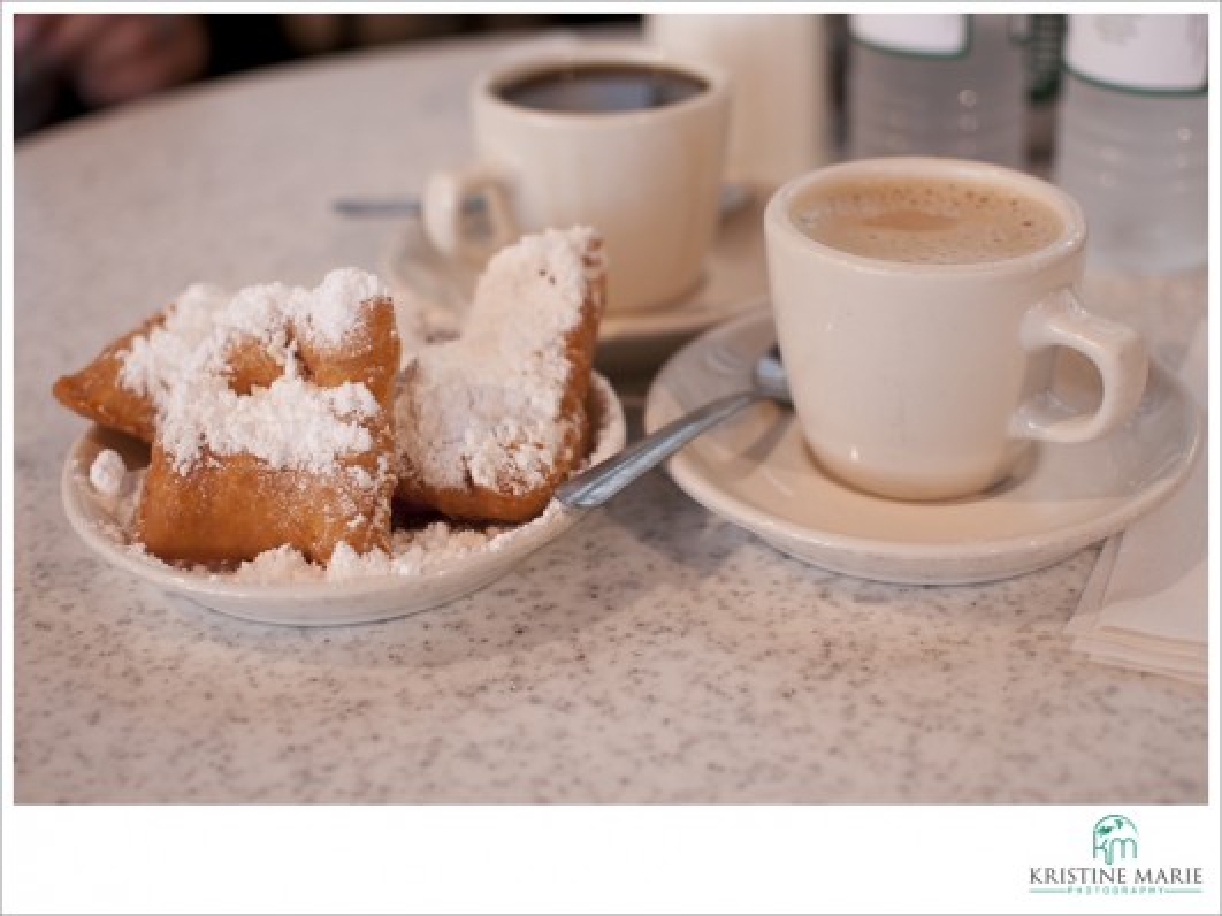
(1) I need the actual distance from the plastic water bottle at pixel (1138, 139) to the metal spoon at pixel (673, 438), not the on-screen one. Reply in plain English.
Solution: 25.8 centimetres
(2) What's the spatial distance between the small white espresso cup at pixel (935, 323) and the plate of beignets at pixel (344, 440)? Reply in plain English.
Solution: About 15.8 centimetres apart.
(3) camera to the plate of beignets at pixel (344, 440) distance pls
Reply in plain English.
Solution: Looks like 56.1 centimetres.
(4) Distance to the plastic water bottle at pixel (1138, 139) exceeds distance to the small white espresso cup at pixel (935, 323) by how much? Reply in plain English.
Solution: by 19.6 centimetres
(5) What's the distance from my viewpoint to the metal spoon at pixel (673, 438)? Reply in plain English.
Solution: I'd estimate 59.9 centimetres.
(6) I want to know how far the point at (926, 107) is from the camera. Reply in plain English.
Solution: Its depth is about 83.2 centimetres.
